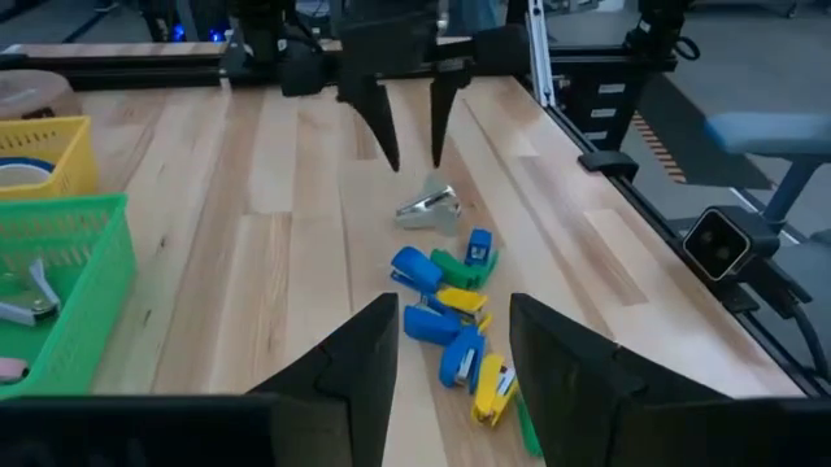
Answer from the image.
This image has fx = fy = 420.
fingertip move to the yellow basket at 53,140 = 33.9 cm to the left, 0.9 cm up and 28.4 cm forward.
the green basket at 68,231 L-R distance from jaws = 26.1 cm to the left.
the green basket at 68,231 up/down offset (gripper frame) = 4.2 cm down.
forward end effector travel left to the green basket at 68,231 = 18.3 cm.
